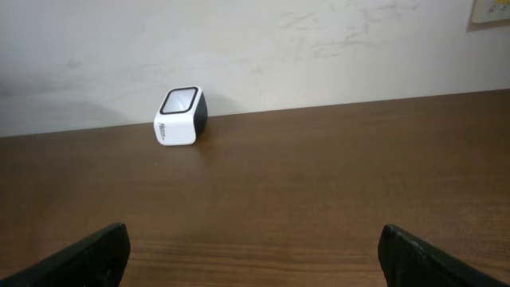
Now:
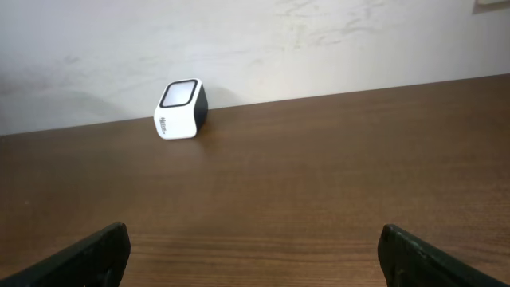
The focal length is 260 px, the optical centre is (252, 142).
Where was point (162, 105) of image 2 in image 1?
[162, 112]
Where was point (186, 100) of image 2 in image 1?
[187, 107]
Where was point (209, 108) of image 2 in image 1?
[209, 115]
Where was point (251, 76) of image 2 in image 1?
[251, 86]
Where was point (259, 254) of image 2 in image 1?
[255, 263]
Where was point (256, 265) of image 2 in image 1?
[252, 274]
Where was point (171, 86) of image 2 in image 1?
[172, 93]
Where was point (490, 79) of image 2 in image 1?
[483, 94]
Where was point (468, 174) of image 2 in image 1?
[462, 188]
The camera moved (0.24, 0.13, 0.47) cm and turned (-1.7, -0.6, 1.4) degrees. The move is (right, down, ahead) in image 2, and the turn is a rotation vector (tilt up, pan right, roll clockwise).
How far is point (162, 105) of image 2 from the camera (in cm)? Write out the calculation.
Match in image 1: (162, 112)
Lens distortion: small
With the camera's turn undone = (162, 112) rotated by (1.7, 0.6, -1.4) degrees = (164, 106)
Parallax in x = 164 - 162 = 2 px, too small to triangulate
Depth ≈ 54.3 cm
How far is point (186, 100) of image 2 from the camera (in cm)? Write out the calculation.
Match in image 1: (187, 107)
Lens distortion: small
With the camera's turn undone = (187, 107) rotated by (1.7, 0.6, -1.4) degrees = (189, 101)
Parallax in x = 189 - 186 = 3 px, too small to triangulate
Depth ≈ 53.6 cm
